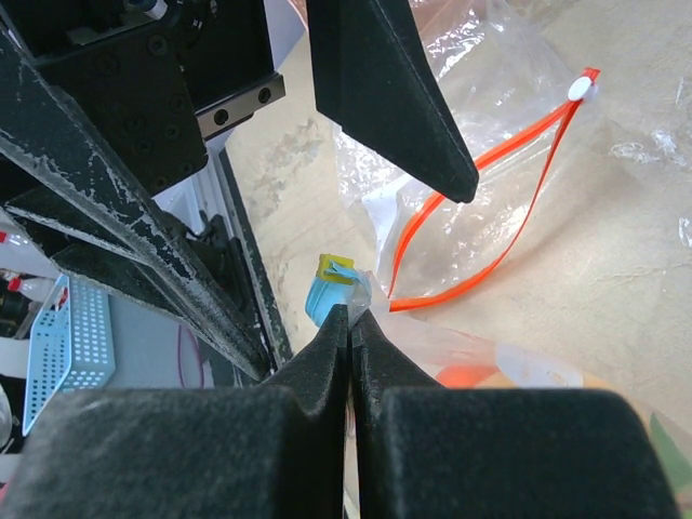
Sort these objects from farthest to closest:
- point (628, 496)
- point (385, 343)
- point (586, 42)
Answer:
point (586, 42)
point (385, 343)
point (628, 496)

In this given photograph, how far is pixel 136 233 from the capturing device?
0.306 feet

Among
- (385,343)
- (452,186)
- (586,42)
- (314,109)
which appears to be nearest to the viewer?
(385,343)

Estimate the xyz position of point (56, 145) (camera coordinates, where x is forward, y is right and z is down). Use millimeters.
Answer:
(84, -60, -24)

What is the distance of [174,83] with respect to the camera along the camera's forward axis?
12.9 centimetres

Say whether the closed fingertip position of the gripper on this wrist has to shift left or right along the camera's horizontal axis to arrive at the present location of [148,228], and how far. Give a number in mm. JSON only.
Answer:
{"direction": "left", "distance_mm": 44}

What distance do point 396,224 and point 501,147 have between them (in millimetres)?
97

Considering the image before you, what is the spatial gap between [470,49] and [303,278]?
311mm

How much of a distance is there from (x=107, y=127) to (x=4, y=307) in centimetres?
185.3

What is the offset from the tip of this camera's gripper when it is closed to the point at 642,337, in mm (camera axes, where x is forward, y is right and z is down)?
(125, 191, 32)

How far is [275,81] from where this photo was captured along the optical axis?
6.52 inches

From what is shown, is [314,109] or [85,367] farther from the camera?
[85,367]

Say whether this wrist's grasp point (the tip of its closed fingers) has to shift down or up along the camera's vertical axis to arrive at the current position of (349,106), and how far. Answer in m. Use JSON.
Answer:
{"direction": "up", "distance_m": 0.074}

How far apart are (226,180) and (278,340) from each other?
1.131 ft

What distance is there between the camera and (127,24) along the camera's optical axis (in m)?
0.115

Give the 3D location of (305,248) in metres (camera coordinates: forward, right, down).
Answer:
(0.538, -0.060, -0.022)

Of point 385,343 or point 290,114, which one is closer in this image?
point 385,343

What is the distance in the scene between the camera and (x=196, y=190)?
0.790 metres

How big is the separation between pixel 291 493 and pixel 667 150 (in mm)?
353

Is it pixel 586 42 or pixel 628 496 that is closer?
pixel 628 496

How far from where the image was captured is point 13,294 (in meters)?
1.509

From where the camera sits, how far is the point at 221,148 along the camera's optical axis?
0.791 meters

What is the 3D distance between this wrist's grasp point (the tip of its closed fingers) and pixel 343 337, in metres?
0.040

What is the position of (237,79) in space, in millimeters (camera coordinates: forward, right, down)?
(161, -44, -71)

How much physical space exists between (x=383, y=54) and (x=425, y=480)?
0.126m

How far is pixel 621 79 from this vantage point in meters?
0.327

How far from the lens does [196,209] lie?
76.8cm
